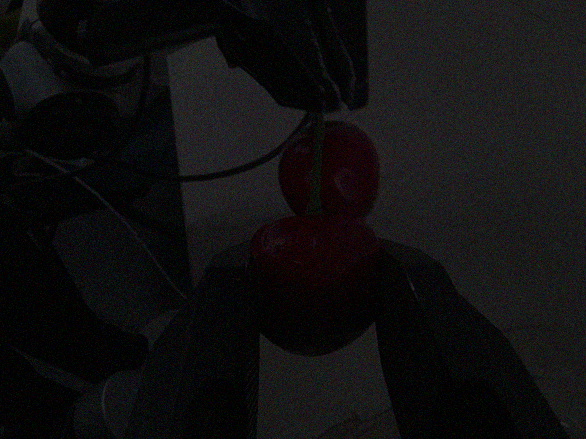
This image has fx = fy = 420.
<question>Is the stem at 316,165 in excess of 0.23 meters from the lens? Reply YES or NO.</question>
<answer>NO.</answer>
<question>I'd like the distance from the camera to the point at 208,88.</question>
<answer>Somewhere near 0.520 meters.</answer>
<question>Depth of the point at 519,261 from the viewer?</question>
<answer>I'd say 0.265 meters.</answer>
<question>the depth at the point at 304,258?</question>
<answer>0.082 meters.</answer>
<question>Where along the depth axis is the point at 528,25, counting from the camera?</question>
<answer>The depth is 0.415 meters.</answer>
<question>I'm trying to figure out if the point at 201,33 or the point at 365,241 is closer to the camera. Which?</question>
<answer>The closer one is the point at 365,241.</answer>
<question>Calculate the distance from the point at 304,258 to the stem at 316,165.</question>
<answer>Just about 0.027 meters.</answer>
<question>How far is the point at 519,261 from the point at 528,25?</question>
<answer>It's about 0.279 meters.</answer>
